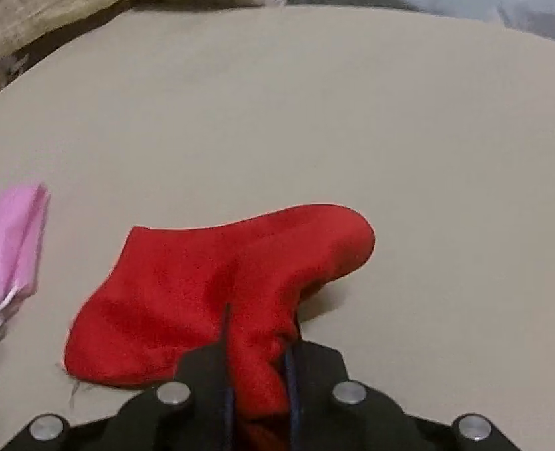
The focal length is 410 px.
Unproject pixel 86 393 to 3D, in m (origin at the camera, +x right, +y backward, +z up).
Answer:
(-0.073, -0.136, -0.066)

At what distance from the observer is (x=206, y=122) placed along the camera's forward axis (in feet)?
0.792

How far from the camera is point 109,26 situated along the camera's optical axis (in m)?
0.415

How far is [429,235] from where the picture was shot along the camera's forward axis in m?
0.164

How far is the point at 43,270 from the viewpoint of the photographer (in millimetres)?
181

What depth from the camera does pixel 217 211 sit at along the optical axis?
19.1 centimetres

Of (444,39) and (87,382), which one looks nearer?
(87,382)

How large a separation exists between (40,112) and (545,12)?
0.691 m

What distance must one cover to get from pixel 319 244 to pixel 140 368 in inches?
2.99

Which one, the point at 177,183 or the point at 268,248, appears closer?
the point at 268,248

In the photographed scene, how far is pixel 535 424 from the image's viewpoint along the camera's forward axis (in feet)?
0.348

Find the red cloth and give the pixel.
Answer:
(219, 300)

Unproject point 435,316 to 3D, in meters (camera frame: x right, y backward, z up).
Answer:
(0.059, -0.140, -0.034)

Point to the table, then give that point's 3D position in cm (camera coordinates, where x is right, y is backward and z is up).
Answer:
(325, 100), at (2.9, -23.9, 7.5)

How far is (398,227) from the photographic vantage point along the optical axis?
0.170 meters

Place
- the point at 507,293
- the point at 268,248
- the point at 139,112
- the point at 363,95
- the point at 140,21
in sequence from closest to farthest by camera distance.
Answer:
the point at 268,248
the point at 507,293
the point at 363,95
the point at 139,112
the point at 140,21

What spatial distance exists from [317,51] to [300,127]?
9.6cm

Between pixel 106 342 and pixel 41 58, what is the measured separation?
0.428 metres

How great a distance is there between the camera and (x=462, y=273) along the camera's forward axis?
5.91 inches
